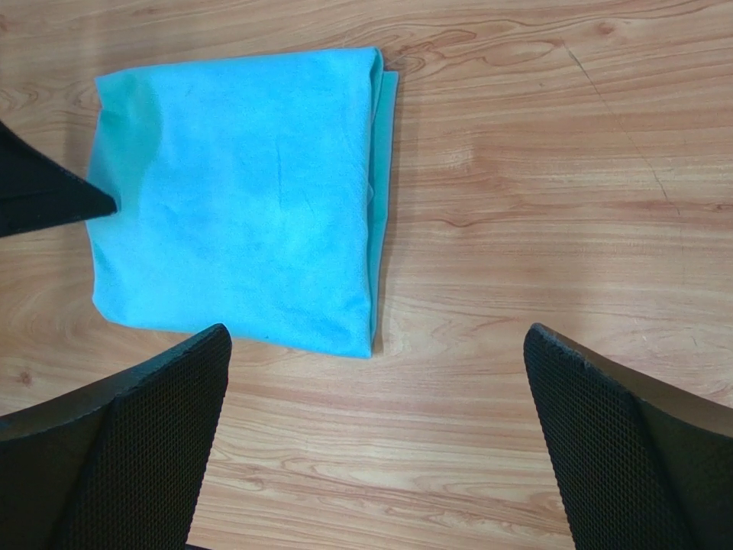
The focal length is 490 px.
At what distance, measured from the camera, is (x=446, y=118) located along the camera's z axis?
330mm

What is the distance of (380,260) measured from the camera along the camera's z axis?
34.2cm

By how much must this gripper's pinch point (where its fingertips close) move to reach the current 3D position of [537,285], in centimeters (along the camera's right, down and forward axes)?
(10.3, -1.0, 15.6)

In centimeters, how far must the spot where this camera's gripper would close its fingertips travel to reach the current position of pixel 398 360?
19.2

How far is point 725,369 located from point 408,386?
7.34 inches

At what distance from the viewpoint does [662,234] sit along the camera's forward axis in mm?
281

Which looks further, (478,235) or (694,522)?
(478,235)

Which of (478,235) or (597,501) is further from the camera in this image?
(478,235)

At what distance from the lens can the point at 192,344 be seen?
12.6 cm

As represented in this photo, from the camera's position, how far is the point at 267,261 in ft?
1.15

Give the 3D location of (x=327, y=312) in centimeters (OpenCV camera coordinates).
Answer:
(-2.6, 2.5, 33.9)

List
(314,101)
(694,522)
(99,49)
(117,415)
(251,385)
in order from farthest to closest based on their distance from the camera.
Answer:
(99,49)
(251,385)
(314,101)
(117,415)
(694,522)

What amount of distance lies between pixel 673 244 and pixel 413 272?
0.518ft

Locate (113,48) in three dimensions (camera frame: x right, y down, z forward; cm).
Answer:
(-22.6, -20.2, 44.3)

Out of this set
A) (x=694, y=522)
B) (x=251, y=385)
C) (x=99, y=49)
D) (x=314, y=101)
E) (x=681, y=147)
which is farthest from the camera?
(x=99, y=49)

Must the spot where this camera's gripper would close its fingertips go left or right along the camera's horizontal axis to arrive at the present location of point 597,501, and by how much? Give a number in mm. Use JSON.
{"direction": "right", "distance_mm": 43}

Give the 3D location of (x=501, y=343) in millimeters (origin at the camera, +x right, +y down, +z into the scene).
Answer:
(86, 44, 312)

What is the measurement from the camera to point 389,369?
33.8cm

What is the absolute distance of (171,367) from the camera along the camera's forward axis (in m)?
0.11

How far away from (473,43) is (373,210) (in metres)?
0.13

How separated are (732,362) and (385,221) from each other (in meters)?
0.22

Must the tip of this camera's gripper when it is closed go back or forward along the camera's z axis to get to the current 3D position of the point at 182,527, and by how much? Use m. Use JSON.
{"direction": "back", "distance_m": 0.034}

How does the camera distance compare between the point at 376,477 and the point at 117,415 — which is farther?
the point at 376,477

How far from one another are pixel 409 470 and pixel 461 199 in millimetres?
184

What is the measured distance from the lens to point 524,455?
0.30m

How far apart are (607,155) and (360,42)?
0.620 feet

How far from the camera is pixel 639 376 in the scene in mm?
99
